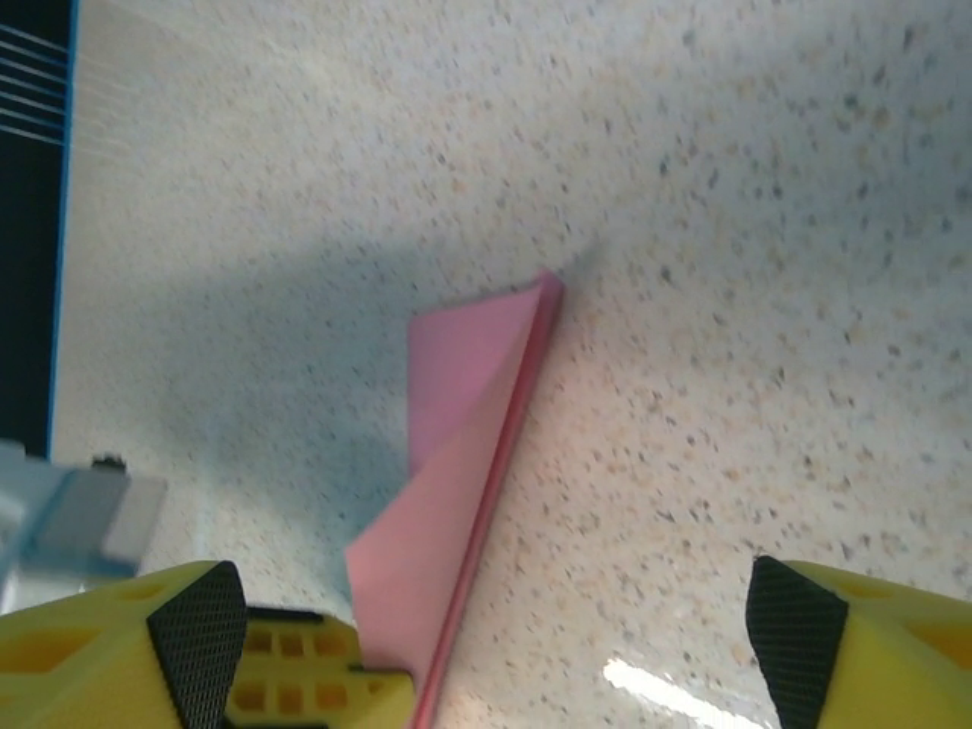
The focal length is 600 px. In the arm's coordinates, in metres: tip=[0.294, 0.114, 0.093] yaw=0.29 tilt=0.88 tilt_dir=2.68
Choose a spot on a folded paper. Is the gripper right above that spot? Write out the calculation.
Folded paper: pixel (456, 486)
Going straight down, the gripper lands at: (714, 522)
Error right in the image: about -0.070 m
Error up in the image: about 0.008 m
Image right, in the arm's axes = (cos(yaw), sin(yaw)) = (cos(0.29), sin(0.29)) = (0.958, 0.286)
Image up, in the arm's axes = (-sin(yaw), cos(yaw)) = (-0.286, 0.958)
Move = error right * image right + error up * image up = -0.070 * (0.958, 0.286) + 0.008 * (-0.286, 0.958) = (-0.069, -0.012) m
New position = tip + move = (0.294, 0.114) + (-0.069, -0.012) = (0.225, 0.102) m
Length of the move = sqrt((-0.069)^2 + (-0.012)^2) = 0.070 m
Lined up (within 0.02 m)? 0.070 >= 0.02, so no
